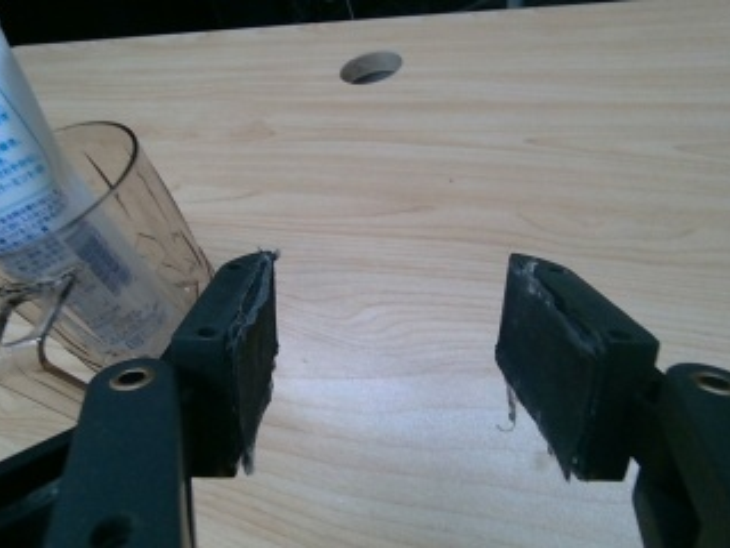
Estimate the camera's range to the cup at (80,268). about 168 mm
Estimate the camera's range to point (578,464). about 78 mm
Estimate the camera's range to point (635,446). about 75 mm
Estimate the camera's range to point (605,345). about 72 mm
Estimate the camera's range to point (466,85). about 344 mm
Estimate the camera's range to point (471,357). about 210 mm
